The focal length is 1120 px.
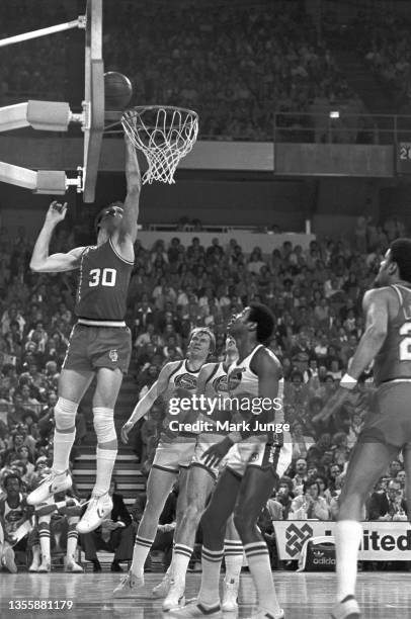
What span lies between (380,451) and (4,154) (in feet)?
59.3

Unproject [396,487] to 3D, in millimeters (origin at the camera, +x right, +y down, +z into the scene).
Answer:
(2933, 2731, 17156)

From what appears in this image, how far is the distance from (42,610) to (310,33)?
26158 mm

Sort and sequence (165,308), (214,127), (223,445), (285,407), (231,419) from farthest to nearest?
1. (214,127)
2. (165,308)
3. (285,407)
4. (231,419)
5. (223,445)

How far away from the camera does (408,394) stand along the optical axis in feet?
23.6

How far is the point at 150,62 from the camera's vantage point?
29.7 meters

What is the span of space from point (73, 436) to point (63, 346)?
1111 centimetres

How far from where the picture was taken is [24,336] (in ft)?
70.2

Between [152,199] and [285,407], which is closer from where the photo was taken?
[285,407]

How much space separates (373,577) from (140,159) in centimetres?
1191

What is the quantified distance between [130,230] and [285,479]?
8.73m

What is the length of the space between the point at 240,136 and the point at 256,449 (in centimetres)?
1960

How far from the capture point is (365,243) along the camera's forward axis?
1150 inches

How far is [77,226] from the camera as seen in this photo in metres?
27.6

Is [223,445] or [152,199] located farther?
[152,199]

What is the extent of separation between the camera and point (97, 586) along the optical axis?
12.5 metres

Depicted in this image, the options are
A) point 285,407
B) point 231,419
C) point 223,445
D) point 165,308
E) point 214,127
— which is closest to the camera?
point 223,445

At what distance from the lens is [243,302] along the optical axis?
24.2 m

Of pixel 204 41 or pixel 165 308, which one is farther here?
pixel 204 41

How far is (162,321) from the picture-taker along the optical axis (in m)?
22.4

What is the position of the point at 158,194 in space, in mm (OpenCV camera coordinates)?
(-1333, -3253, 31594)

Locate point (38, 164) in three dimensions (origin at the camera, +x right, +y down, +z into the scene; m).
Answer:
(-3.73, -3.25, 24.97)

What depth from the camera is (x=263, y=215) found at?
105ft
